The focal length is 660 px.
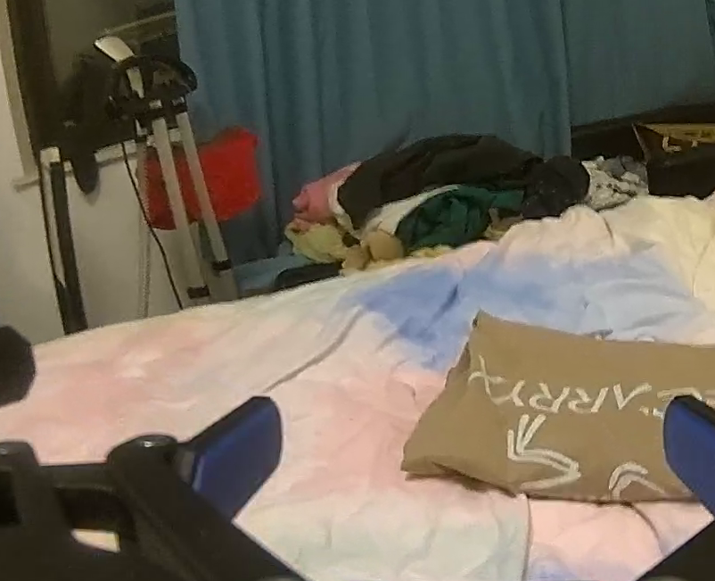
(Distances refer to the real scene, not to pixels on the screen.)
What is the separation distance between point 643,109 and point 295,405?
180.0 cm

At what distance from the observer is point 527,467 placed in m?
0.462

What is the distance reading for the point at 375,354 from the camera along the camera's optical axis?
70.4 centimetres

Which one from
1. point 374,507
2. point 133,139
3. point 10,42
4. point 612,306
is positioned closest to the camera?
point 374,507

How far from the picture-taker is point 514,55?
1.859m

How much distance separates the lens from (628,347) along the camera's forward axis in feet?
1.840

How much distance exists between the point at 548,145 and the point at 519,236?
115.3 centimetres

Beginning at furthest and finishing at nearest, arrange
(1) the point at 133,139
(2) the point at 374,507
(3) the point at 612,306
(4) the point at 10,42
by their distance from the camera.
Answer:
(4) the point at 10,42 → (1) the point at 133,139 → (3) the point at 612,306 → (2) the point at 374,507

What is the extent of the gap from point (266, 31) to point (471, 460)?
1.592m

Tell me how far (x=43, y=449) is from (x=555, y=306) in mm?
578

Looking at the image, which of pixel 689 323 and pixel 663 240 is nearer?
pixel 689 323

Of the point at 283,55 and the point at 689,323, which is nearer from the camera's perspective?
the point at 689,323

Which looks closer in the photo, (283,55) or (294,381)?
(294,381)

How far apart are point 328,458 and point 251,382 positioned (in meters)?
0.183

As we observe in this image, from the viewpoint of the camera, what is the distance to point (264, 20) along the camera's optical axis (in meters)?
1.768

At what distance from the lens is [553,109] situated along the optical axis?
190.5 cm

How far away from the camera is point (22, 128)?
1.909 metres

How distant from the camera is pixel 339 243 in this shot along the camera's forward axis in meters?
1.562

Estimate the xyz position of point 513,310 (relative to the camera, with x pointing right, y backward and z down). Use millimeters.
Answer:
(171, -719, 22)

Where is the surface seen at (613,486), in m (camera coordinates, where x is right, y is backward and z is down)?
(0.173, -0.422, 0.139)

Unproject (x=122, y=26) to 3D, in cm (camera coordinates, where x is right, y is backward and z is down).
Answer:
(-77.2, -189.5, -80.9)

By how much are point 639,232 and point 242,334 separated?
0.533m

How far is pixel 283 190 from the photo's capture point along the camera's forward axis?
190.0cm
